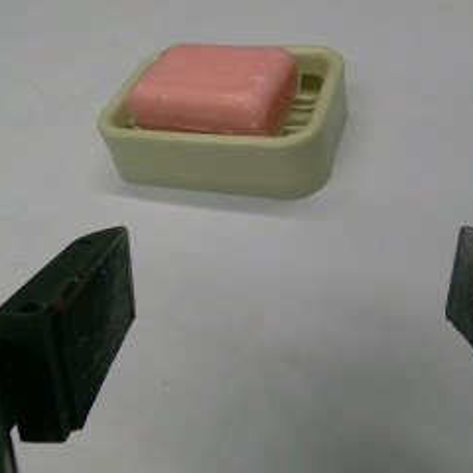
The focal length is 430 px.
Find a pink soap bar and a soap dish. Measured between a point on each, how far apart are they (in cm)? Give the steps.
Pink soap bar: at (211, 89), depth ≈ 20.1 cm
Soap dish: at (261, 166), depth ≈ 19.8 cm
Offset in the image plane ≈ 4.3 cm
Depth offset = 20.1 - 19.8 = 0.3 cm
Total distance = √(offset in the image plane² + depth offset²) = √(4.3² + 0.3²) = 4.3 cm
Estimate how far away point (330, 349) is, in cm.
16.1
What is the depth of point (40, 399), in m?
0.066
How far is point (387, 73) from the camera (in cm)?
26.1
